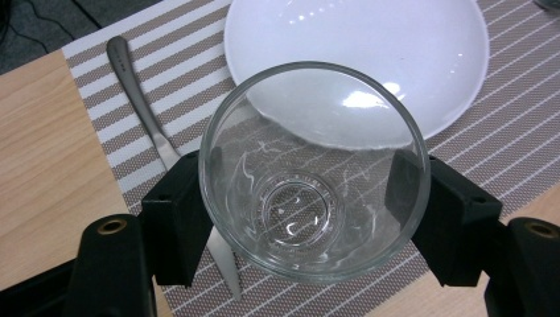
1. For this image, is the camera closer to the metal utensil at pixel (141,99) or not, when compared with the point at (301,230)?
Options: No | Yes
No
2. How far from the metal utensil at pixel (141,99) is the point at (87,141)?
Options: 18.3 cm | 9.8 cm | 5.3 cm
5.3 cm
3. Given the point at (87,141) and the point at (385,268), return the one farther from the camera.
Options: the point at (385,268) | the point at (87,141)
the point at (87,141)
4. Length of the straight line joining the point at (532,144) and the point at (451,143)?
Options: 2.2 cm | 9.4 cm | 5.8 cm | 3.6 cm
5.8 cm
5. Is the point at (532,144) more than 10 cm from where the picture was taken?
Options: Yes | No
Yes
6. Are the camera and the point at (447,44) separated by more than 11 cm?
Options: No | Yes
Yes
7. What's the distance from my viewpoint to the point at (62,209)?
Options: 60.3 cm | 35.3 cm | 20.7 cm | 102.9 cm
20.7 cm
